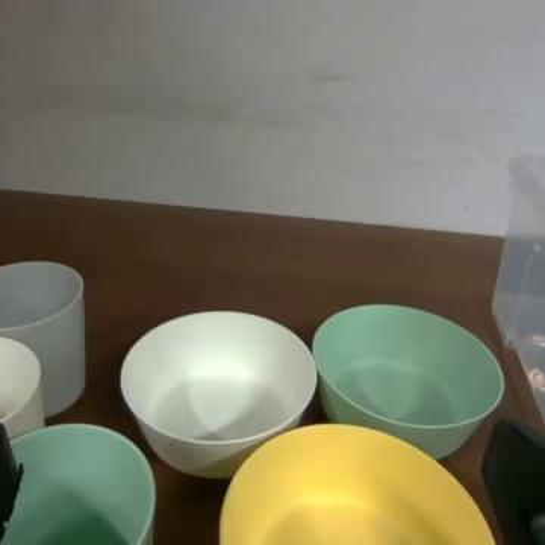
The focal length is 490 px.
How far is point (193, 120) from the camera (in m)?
0.59
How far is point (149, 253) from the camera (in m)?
0.53
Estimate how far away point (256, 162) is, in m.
0.61
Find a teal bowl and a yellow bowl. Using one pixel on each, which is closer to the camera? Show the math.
Teal bowl: at (411, 376), depth: about 36.6 cm
Yellow bowl: at (336, 485), depth: about 26.6 cm
Depths: 26.6 < 36.6
Closer to the camera: yellow bowl
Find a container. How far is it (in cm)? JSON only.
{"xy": [218, 379], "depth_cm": 35.3}
